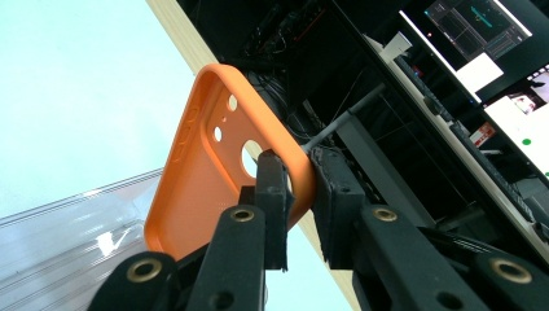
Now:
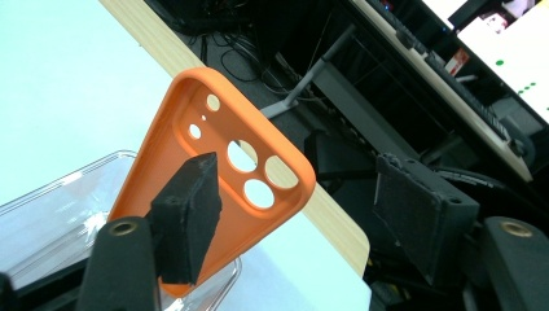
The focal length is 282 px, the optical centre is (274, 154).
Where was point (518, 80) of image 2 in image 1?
[546, 162]
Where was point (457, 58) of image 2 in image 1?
[483, 131]
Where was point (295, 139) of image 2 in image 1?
hidden
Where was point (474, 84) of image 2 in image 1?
[499, 159]
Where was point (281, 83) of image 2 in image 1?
[304, 128]
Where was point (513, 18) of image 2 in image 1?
[542, 102]
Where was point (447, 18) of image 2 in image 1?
[475, 92]
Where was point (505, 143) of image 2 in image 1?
[530, 224]
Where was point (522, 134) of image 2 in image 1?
[547, 217]
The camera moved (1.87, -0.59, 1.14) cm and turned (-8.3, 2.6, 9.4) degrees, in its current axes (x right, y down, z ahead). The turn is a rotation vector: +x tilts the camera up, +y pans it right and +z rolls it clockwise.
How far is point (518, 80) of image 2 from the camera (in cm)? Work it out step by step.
In image 1: (546, 162)
Lens distortion: small
With the camera's turn undone = (546, 162) rotated by (8.3, -2.6, -9.4) degrees = (521, 79)
Parallax in x = 521 - 518 = 3 px, too small to triangulate
Depth by eye ≈ 110.4 cm
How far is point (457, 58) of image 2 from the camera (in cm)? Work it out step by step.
In image 1: (483, 131)
Lens distortion: small
With the camera's turn undone = (483, 131) rotated by (8.3, -2.6, -9.4) degrees = (460, 57)
Parallax in x = 460 - 457 = 3 px, too small to triangulate
Depth by eye ≈ 123.2 cm
